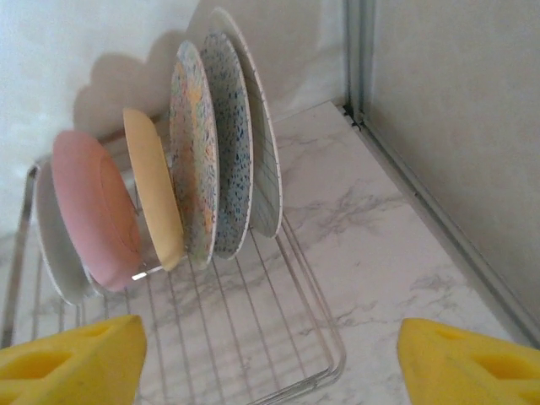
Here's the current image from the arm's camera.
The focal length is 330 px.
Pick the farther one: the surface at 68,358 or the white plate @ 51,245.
the white plate @ 51,245

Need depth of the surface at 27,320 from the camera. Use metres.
0.463 metres

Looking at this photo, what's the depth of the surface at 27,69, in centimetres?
38.5 centimetres

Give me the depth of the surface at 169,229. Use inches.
13.4 inches

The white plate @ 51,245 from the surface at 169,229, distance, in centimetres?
11.9 centimetres

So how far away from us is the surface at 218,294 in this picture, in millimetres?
432 millimetres

